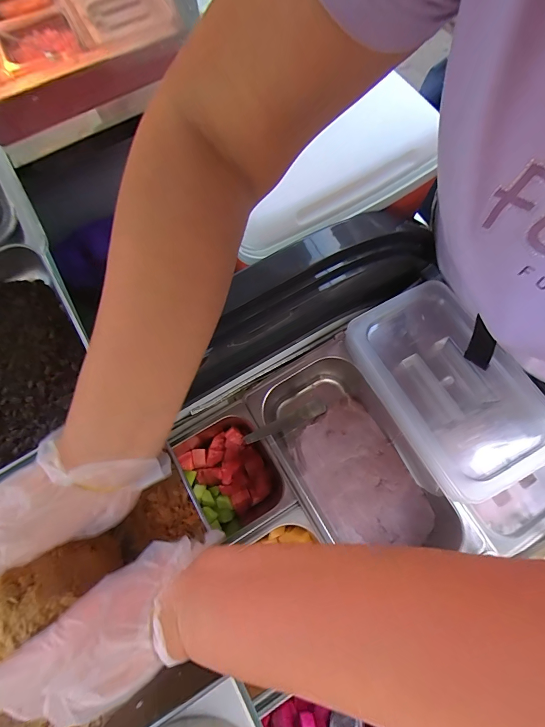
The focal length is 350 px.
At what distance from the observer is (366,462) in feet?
1.729

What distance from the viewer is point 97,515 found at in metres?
0.214

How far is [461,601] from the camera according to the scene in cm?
17.4

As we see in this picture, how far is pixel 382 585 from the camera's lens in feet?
0.602

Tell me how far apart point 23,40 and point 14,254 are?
54.5 centimetres

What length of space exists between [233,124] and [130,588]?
0.277 m

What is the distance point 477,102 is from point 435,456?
379 mm

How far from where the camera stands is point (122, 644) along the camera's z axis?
17.7 cm

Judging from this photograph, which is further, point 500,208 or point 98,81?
point 98,81

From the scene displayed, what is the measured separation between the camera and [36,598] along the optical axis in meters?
0.216

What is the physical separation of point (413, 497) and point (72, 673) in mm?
459

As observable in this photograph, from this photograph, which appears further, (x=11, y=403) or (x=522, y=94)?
(x=11, y=403)

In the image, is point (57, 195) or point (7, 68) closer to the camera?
point (57, 195)

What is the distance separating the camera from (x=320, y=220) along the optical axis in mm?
422

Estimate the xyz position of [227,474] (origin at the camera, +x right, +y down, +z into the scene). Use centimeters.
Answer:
(-6.8, 16.6, 51.9)

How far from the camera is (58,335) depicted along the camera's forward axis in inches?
13.12

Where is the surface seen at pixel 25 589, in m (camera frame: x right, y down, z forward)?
(-0.156, 0.143, 0.219)

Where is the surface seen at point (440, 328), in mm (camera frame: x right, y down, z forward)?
(241, -50, 497)

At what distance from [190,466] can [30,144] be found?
0.466m

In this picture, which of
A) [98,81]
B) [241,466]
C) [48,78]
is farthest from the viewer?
[98,81]

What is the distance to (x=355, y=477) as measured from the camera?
0.523 metres

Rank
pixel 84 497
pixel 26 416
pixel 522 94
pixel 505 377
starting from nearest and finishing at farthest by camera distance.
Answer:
pixel 522 94, pixel 84 497, pixel 26 416, pixel 505 377

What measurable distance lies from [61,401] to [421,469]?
469mm
